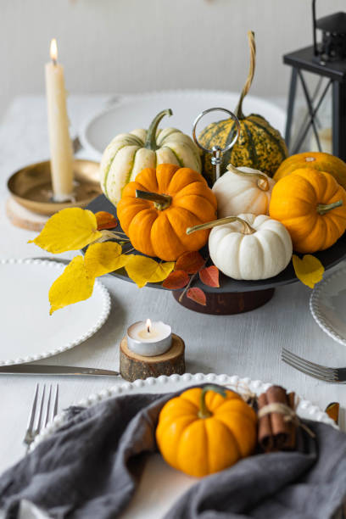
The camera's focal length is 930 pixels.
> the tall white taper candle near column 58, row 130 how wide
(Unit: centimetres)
2.3 centimetres
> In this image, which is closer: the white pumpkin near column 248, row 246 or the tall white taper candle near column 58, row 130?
the white pumpkin
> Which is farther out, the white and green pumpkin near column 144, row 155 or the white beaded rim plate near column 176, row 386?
the white and green pumpkin
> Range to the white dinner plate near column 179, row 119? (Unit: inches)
51.9 inches
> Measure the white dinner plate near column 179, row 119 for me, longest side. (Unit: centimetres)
28.4 centimetres
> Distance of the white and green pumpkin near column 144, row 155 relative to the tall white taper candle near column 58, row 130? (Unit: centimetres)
22.8 centimetres
